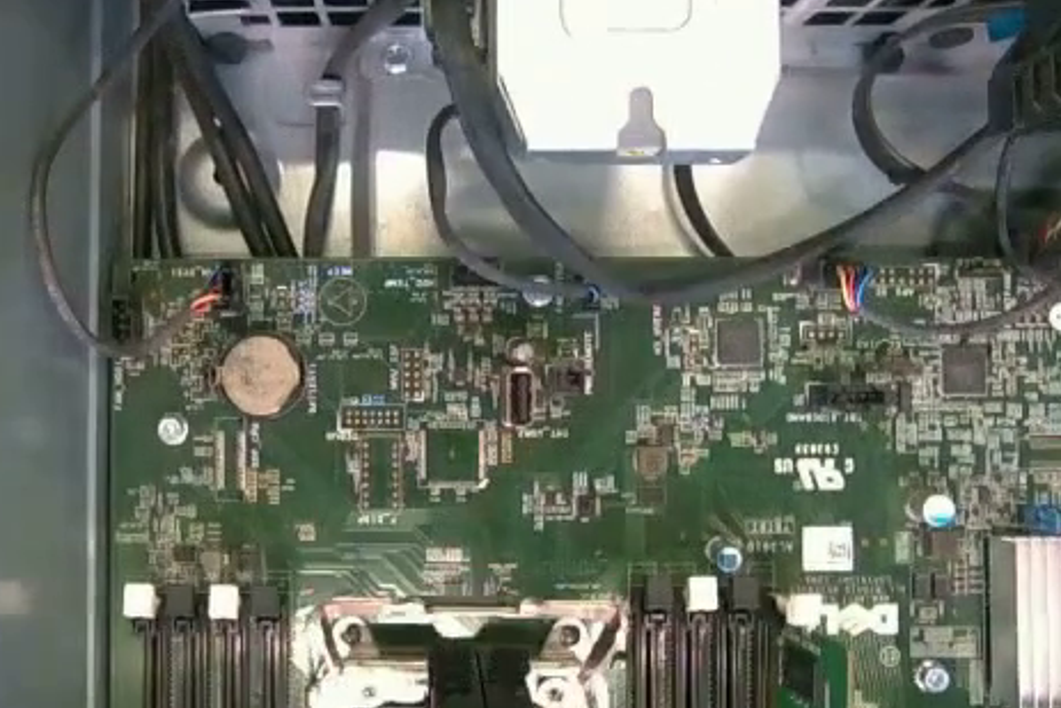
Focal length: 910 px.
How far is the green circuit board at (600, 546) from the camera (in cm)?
23.5
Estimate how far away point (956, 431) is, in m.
0.23
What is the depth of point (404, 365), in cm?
23.4
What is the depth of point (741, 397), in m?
0.23
